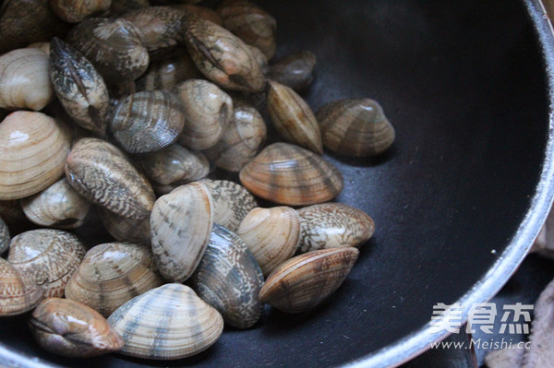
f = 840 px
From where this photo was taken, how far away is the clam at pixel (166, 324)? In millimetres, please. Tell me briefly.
Close to 281 millimeters.
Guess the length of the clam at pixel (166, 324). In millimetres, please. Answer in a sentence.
I'd guess 38 millimeters.
